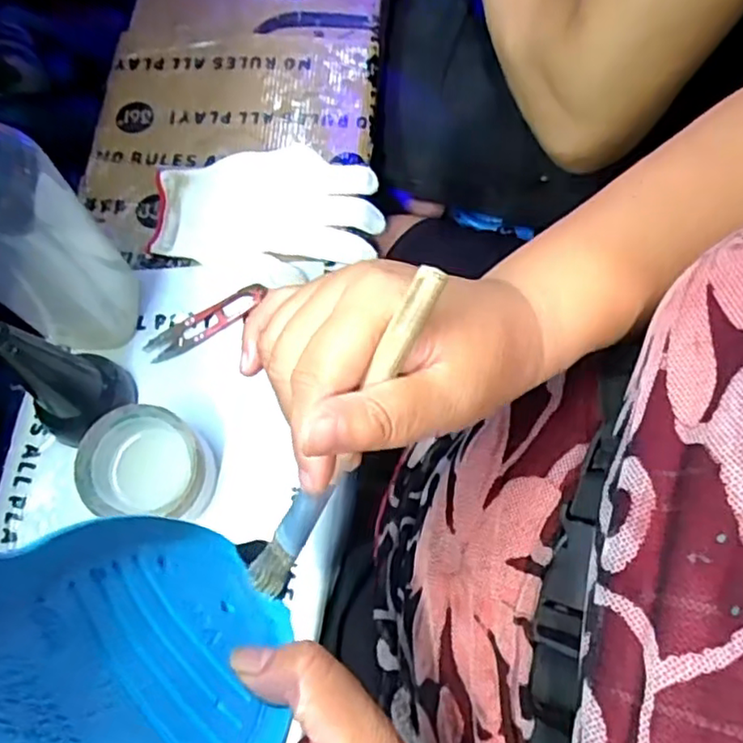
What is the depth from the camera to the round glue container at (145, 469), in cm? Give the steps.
Edges: (73, 466), (216, 466)
Actual size across the line of sight ≈ 10.1 cm
Apparent size = 216 - 73 = 143 px
Focal length ≈ 650 px
Distance from the camera = focal length * actual size / apparent size = 650 * 10.1 / 143 = 45.9 cm
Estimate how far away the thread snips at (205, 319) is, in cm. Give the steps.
Edges: (149, 353), (265, 287)
Actual size across the line of sight ≈ 10.6 cm
Apparent size = sqrt((265 - 149)^2 + (353 - 287)^2) = 133 px
Distance from the camera = focal length * actual size / apparent size = 650 * 10.6 / 133 = 51.8 cm
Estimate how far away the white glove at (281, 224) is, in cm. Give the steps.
Edges: (149, 252), (384, 217)
Actual size across the line of sight ≈ 19.9 cm
Apparent size = sqrt((384 - 149)^2 + (252 - 217)^2) = 238 px
Distance from the camera = focal length * actual size / apparent size = 650 * 19.9 / 238 = 54.3 cm
